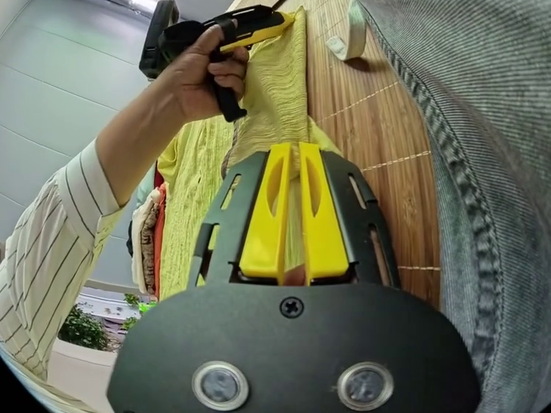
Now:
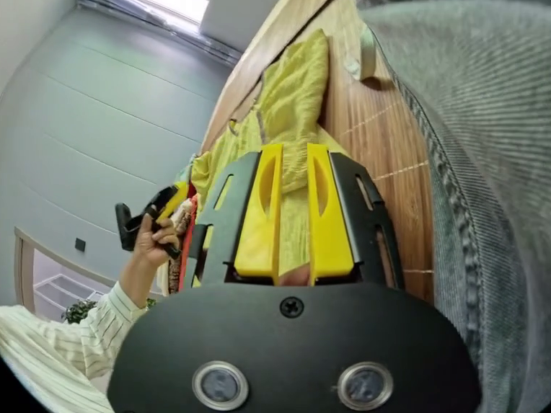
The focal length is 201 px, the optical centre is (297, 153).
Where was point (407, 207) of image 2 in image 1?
[404, 200]
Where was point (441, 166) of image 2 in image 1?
[456, 163]
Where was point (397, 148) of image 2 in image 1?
[391, 136]
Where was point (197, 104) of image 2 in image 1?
hidden
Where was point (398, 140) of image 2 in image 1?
[391, 128]
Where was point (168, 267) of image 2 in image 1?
[141, 261]
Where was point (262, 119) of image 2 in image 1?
hidden
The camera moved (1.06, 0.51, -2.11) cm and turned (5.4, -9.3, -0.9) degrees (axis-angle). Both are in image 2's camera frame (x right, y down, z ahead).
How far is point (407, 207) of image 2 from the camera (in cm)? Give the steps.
In image 1: (404, 200)
Lens distortion: too large to triangulate
Depth ≈ 11.8 cm
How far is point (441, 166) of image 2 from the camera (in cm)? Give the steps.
In image 1: (456, 163)
Lens distortion: too large to triangulate
Depth ≈ 8.1 cm
